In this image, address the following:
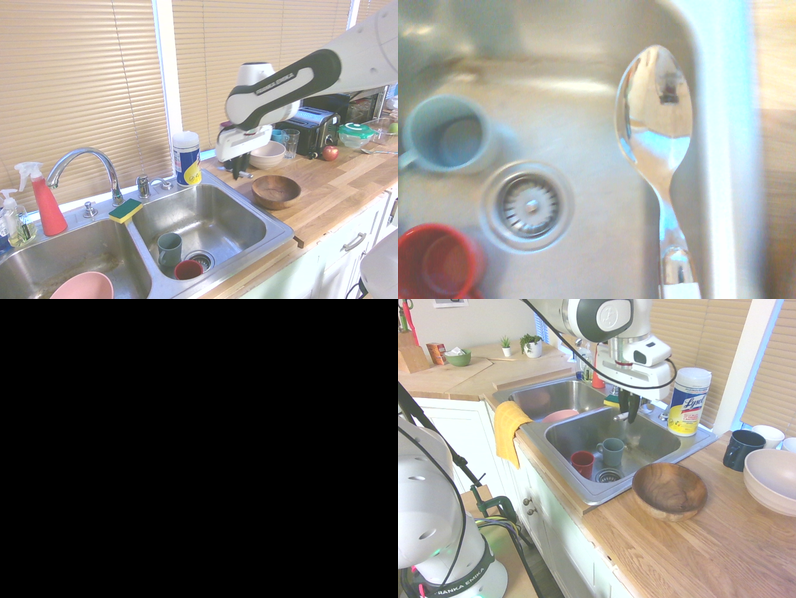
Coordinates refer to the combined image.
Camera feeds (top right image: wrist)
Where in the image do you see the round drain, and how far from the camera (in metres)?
(526, 205), 0.483 metres

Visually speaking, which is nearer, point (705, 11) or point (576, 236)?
point (705, 11)

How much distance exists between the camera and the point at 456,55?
50.7 centimetres

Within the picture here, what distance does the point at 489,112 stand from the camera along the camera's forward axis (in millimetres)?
503

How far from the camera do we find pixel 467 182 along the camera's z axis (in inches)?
19.16

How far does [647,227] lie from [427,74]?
351 mm

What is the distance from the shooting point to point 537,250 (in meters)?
0.470

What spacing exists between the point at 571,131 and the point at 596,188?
8.2 centimetres

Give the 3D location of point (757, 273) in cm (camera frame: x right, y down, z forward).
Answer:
(11.6, 9.3, 27.6)

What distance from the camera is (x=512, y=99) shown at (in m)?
0.505

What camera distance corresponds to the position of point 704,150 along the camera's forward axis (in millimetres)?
295

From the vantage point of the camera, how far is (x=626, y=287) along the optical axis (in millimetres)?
458

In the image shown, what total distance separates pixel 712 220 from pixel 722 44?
0.141 meters

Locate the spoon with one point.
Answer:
(653, 112)

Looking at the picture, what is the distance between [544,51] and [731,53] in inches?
10.21

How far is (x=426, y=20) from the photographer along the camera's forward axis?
457 millimetres

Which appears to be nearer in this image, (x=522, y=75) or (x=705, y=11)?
(x=705, y=11)

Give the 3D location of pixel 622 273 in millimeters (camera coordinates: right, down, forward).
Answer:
(30, 155, 461)

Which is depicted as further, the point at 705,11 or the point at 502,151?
the point at 502,151
